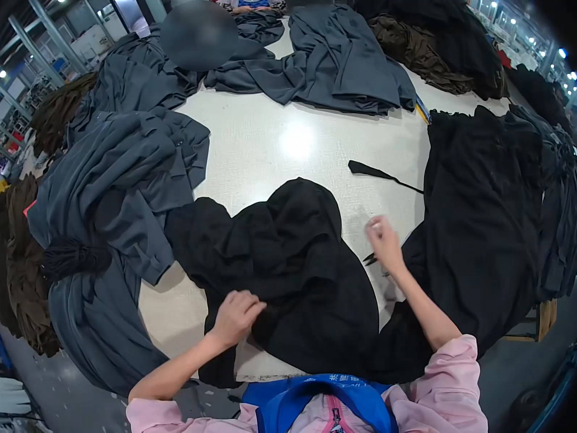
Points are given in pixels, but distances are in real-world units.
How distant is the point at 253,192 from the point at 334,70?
0.554m

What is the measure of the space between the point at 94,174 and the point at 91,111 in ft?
2.631

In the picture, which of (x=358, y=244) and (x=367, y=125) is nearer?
(x=358, y=244)

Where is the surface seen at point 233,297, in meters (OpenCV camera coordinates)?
(-0.100, 0.149, 0.380)

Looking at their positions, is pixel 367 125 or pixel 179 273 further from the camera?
pixel 367 125

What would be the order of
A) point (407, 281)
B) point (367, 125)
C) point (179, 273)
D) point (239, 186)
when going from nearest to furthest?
point (407, 281)
point (179, 273)
point (239, 186)
point (367, 125)

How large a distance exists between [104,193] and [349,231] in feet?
2.041

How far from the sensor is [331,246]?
480 mm

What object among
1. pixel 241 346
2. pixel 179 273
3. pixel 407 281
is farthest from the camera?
pixel 179 273

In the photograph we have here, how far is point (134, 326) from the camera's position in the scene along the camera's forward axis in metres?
0.402

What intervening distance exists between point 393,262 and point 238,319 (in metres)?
0.295

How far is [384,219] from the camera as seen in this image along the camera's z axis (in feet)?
1.322

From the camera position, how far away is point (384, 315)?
1.461 feet

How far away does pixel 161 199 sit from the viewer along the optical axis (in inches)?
20.44

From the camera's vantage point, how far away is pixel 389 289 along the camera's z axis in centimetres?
48.2

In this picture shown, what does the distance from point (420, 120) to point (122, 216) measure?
101.1cm

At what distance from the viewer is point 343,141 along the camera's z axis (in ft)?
2.105

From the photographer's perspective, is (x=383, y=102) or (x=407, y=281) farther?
(x=383, y=102)

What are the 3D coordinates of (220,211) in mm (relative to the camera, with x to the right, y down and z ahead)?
(-167, -12, 530)

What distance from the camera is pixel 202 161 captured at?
0.631 meters

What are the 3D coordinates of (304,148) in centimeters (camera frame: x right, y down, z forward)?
(4.9, -20.2, 63.9)

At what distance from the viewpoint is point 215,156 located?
642 millimetres

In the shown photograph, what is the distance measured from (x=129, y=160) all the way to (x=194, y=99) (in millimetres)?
466
